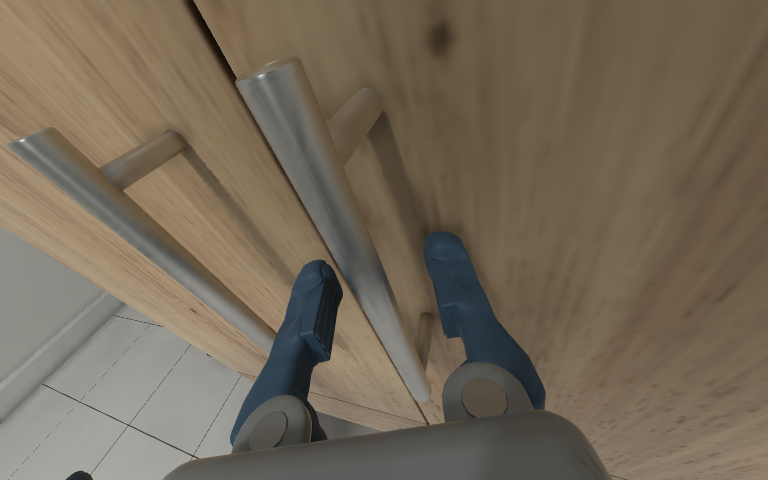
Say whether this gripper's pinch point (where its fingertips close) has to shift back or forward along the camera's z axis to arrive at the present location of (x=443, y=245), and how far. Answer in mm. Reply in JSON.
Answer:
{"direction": "back", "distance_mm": 18}

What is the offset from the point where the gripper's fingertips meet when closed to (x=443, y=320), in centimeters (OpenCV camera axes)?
(2.1, 1.3, -3.6)

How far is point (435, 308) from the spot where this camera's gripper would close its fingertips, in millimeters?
57

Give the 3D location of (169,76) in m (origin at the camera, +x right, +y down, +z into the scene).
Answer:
(-0.077, -0.059, 0.097)

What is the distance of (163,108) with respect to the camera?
0.356ft

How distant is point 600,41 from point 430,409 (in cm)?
37.4

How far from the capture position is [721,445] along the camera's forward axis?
0.606ft

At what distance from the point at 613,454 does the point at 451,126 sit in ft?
1.20

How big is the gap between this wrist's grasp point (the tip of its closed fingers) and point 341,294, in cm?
2.2

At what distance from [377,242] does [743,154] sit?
11.5 cm

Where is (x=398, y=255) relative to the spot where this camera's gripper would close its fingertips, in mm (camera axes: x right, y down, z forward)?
(9, -5, 12)

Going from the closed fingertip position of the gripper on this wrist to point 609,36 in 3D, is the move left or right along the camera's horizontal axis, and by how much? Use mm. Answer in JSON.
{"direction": "right", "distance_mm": 51}

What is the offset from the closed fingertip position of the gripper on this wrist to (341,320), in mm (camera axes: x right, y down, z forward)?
(-32, 51, 90)

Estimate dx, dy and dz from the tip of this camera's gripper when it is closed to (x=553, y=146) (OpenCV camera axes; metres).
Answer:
(0.051, -0.040, -0.044)

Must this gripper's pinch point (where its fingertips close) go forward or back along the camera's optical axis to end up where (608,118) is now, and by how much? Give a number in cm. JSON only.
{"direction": "back", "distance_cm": 5.3}

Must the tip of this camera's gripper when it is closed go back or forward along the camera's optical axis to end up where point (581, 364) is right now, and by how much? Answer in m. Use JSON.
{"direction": "forward", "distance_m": 0.038}

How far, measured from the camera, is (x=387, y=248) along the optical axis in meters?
0.13

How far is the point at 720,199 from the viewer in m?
0.08

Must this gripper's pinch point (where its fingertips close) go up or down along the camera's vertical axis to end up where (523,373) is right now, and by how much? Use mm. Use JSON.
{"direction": "down", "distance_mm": 18}

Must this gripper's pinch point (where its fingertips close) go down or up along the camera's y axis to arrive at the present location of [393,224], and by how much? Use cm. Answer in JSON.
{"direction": "up", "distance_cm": 2.0}
